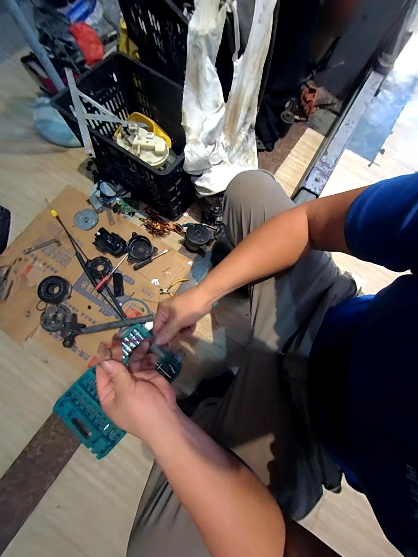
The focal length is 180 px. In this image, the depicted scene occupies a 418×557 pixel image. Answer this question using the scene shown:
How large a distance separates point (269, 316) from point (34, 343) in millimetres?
893

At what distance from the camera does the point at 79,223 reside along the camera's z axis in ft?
2.62

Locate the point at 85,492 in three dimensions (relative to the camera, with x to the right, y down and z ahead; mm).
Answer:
(-419, 728, 606)

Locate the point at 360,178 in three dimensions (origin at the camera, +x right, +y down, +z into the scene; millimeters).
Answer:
(894, -593, 1056)

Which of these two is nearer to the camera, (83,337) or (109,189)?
(83,337)

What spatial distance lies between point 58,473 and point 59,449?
6.6cm

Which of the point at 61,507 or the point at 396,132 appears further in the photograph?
the point at 396,132

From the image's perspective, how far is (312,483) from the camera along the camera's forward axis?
1.006 ft

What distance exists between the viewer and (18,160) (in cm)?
88.3

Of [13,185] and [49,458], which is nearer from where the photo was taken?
[49,458]

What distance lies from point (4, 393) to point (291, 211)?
1.13 m

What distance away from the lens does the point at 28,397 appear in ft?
2.21

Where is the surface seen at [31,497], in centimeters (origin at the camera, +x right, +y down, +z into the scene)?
(-61.8, 76.2, 62.3)

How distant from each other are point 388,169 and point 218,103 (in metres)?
1.06

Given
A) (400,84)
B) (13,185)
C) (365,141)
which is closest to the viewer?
(13,185)

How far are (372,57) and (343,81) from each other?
0.429ft

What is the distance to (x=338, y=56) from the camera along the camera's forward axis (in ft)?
3.19

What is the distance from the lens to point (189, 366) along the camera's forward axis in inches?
27.20

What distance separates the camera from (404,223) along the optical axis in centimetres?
17.6

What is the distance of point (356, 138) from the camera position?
3.408ft

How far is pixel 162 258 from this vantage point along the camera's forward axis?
0.77 meters

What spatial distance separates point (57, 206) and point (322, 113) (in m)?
1.53

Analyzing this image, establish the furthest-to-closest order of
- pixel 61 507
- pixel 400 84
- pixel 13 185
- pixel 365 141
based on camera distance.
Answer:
1. pixel 400 84
2. pixel 365 141
3. pixel 13 185
4. pixel 61 507
